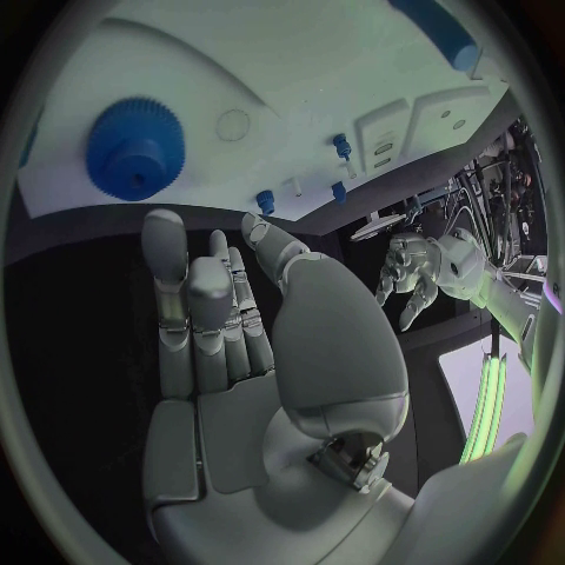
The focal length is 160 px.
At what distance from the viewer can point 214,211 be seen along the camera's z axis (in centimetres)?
19.0

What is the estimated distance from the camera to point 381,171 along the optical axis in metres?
0.21

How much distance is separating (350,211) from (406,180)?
0.19 meters

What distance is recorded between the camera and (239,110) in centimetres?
7.4

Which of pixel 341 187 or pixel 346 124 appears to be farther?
pixel 341 187

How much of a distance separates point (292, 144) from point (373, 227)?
1.60m

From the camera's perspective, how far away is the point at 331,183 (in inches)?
8.57

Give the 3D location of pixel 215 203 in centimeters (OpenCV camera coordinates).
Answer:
(-7.2, -7.4, 16.8)

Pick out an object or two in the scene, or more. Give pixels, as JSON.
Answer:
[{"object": "blue gear", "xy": [137, 147]}]

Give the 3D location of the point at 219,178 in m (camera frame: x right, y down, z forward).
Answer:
(-0.055, -0.078, 0.130)

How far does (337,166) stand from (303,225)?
25.6 centimetres

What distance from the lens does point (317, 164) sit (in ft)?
0.53

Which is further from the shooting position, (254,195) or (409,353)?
(409,353)

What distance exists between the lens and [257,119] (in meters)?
0.09

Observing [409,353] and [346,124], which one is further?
[409,353]

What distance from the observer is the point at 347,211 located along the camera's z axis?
43.4 cm

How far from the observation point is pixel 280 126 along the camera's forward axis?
3.84 inches

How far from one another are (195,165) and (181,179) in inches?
0.71
